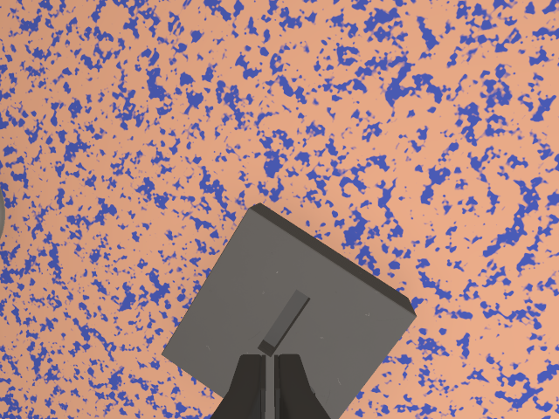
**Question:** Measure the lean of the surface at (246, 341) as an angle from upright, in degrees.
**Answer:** 90 deg.

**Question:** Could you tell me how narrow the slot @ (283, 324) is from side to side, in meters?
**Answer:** 0.009m.

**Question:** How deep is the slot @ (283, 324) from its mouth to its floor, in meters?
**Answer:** 0.011m.

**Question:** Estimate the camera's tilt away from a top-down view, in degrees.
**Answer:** 12 deg.

